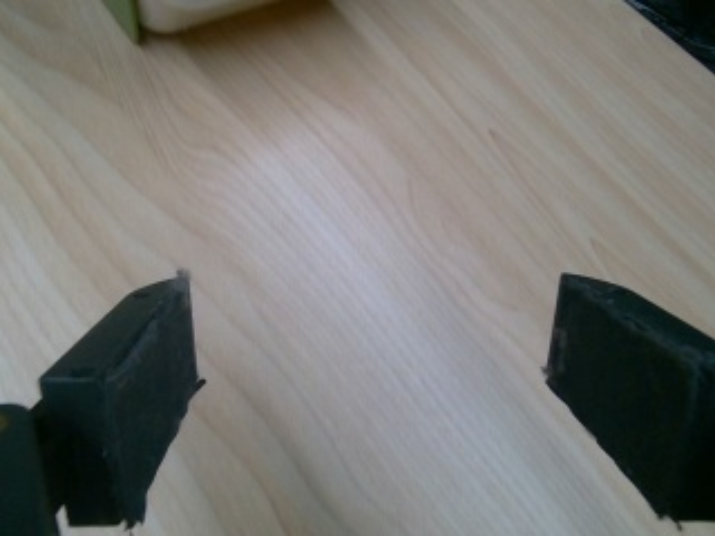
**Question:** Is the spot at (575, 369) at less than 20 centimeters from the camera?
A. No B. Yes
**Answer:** B

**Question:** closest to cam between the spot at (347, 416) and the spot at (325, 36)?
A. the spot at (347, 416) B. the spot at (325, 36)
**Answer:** A

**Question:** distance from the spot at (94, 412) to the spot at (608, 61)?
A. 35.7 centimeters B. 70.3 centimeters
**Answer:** A

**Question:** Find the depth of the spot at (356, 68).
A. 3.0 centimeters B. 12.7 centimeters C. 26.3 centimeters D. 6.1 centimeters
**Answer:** C

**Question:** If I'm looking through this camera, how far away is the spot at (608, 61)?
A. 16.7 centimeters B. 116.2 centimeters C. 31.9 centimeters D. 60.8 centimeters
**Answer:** C

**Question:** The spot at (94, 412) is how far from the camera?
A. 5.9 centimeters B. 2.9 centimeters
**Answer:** A

